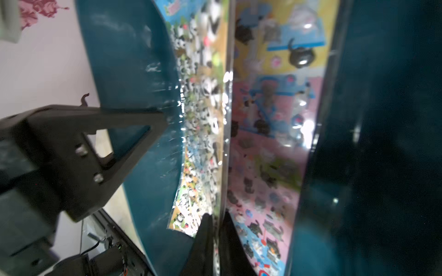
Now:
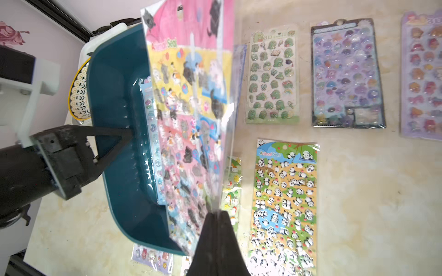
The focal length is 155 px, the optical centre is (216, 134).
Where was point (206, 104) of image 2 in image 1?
moved
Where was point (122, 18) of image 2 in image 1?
out of view
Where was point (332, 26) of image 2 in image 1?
out of view
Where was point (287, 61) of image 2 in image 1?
out of view
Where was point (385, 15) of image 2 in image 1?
out of view
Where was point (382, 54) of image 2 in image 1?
out of view
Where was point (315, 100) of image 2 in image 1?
out of view
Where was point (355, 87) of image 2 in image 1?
out of view
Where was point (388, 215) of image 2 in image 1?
out of view
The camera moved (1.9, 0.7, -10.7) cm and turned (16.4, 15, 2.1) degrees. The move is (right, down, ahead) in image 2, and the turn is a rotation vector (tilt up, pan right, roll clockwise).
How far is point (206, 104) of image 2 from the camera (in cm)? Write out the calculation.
Match in image 1: it moved, so can't triangulate
Estimated depth ≈ 8.4 cm
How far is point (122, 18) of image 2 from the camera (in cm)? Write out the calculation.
Match in image 1: out of view, so can't triangulate
Estimated depth ≈ 54.2 cm
